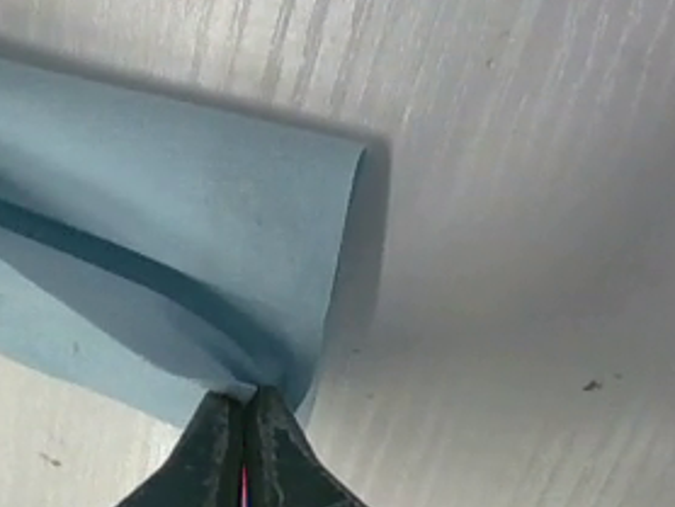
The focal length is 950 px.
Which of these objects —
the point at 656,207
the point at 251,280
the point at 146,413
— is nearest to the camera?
the point at 656,207

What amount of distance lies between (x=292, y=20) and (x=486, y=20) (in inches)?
1.03

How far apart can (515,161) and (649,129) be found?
1.7cm

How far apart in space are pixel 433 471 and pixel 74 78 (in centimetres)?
8.4

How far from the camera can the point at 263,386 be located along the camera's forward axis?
0.460 ft

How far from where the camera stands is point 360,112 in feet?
0.433

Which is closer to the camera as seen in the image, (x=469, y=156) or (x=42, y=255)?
(x=469, y=156)

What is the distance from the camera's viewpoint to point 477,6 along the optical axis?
121mm

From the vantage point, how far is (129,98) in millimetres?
141

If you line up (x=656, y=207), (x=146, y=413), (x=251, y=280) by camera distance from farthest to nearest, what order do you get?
(x=146, y=413) > (x=251, y=280) > (x=656, y=207)

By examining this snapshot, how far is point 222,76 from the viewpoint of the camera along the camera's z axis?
137 millimetres

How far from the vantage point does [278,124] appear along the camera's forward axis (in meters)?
0.136

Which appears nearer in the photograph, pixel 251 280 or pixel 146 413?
pixel 251 280

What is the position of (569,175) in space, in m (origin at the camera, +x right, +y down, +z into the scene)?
(0.030, -0.010, 0.126)

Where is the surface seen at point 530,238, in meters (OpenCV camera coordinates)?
(0.026, -0.002, 0.131)

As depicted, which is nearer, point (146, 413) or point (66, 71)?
point (66, 71)

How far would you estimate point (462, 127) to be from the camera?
0.128 metres

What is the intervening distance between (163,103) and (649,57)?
0.067 m

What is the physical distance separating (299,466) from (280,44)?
59 millimetres

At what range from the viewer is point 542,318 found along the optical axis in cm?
13.5

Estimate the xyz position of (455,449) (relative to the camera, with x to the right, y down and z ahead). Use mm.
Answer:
(18, 31, 149)

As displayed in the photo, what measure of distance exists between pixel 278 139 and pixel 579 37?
4.3 cm

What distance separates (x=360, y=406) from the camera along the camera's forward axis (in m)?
0.152
